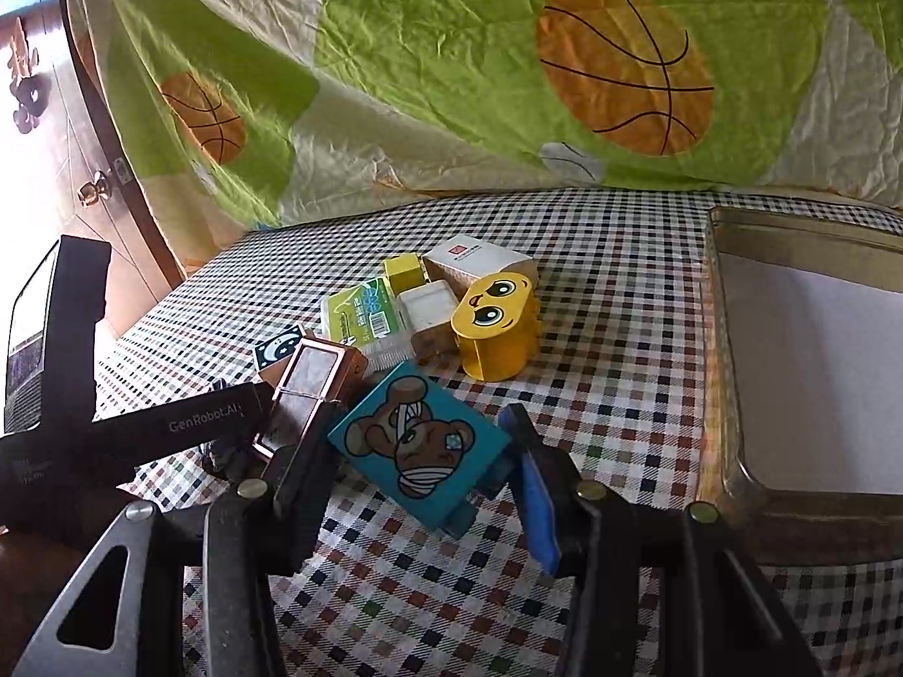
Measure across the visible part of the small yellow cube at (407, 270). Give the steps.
Real size ≈ 2.8 cm
Edges: (386, 279), (423, 264)
Size in pixels = √((423 − 386)² + (279 − 264)²) = 40 px
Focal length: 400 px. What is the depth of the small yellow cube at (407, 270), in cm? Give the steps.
Distance = focal length × real size / size in pixels = 400 × 2.8 / 40 = 28.0 cm
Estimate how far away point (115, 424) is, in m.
0.102
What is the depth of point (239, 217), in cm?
55.9
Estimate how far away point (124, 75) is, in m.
0.431
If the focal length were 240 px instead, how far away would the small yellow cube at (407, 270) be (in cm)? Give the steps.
Distance = focal length × real size / size in pixels = 240 × 2.8 / 40 = 16.8 cm
